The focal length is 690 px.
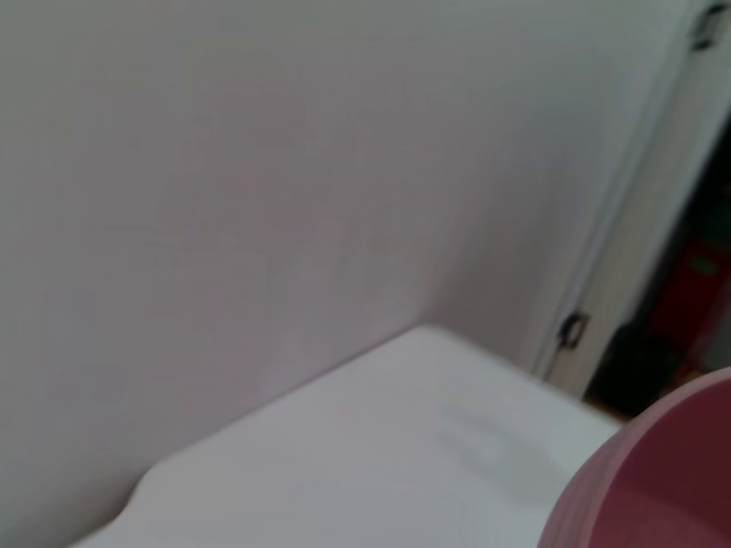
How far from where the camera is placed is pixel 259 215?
42.2cm

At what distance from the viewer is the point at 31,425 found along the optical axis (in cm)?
35.0

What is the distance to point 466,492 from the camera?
48.4 cm

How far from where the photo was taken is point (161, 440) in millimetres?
438

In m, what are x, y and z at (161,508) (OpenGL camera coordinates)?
(-0.114, -0.135, -0.409)

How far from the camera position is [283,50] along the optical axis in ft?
1.228

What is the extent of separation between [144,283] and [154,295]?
12mm

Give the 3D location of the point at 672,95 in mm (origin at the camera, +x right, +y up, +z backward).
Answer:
(460, 267, -1030)

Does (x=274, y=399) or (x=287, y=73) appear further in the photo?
(x=274, y=399)

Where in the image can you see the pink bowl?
(657, 481)

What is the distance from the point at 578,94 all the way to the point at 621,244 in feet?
1.448

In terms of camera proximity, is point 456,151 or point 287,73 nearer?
point 287,73

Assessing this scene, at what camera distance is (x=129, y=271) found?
14.15 inches

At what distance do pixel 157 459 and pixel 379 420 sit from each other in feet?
0.562

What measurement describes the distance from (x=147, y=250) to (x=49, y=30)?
0.401 feet

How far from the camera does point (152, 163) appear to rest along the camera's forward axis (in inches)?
13.45

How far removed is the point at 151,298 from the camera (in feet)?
1.247

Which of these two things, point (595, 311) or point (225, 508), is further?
point (595, 311)
